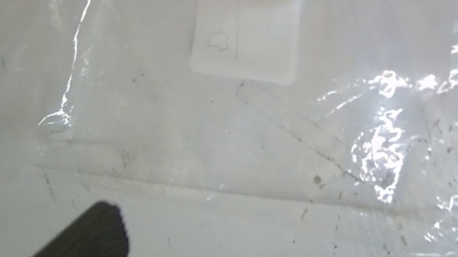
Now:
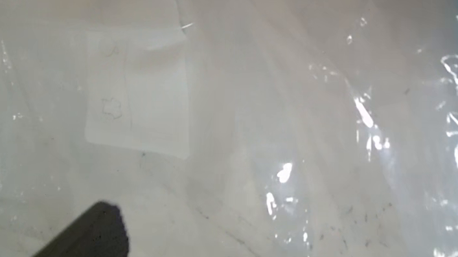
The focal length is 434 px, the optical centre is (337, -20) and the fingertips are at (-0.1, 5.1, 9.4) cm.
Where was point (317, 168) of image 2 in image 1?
[413, 88]
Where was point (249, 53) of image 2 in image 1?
out of view
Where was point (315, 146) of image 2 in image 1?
[414, 69]
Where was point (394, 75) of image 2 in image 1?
out of view
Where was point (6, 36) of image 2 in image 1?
out of view
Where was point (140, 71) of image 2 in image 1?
[252, 6]
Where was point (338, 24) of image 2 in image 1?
out of view
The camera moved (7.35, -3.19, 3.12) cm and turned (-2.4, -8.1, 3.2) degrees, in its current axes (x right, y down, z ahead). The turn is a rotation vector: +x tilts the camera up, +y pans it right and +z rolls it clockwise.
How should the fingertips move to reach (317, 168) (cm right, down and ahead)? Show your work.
In image 1: (413, 88)
Lens distortion: small
Without the rotation = (413, 88) rotated by (2.4, 8.1, -3.2) degrees = (483, 66)
Shift in x = 483 - 317 = 166 px
Pixels from centre = 483 - 337 = 146 px
Depth = (focal length × move right - pixels from centre × move ahead) / shift = (434 × 7.35 - 146 × 3.12) / 166 = (3189.9 - 455.52) / 166 = 2734.38 / 166 = 16.5 cm
Right of the camera ≈ -0.8 cm
Down from the camera ≈ 6.6 cm
From the fingertips = (right, down, depth) - fingertips = (-0.8, 6.6, 16.5) - (-0.1, 5.1, 9.4) = (-0.7, 1.5, 7.1) cm
Would the fingertips close on that exact spot? no
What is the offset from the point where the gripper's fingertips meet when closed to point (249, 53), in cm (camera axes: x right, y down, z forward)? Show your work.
In image 1: out of view, so can't triangulate
Estimated depth ≈ 16.6 cm
Right of the camera ≈ -3.4 cm
Down from the camera ≈ 2.6 cm
From the fingertips = (right, down, depth) - fingertips = (-3.4, 2.6, 16.6) - (-0.1, 5.1, 9.4) = (-3.3, -2.5, 7.2) cm
Would the fingertips close on that exact spot? no
